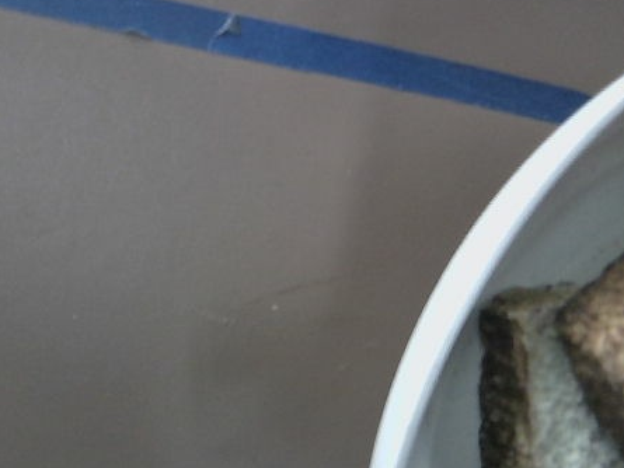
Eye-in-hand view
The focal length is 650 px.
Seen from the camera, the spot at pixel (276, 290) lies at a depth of 18 cm.
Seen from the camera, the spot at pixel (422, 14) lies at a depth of 17 cm.
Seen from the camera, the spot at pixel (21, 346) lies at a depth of 17 cm.
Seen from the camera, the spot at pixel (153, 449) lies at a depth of 18 cm.
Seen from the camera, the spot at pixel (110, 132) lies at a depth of 16 cm.
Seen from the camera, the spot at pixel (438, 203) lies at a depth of 18 cm.
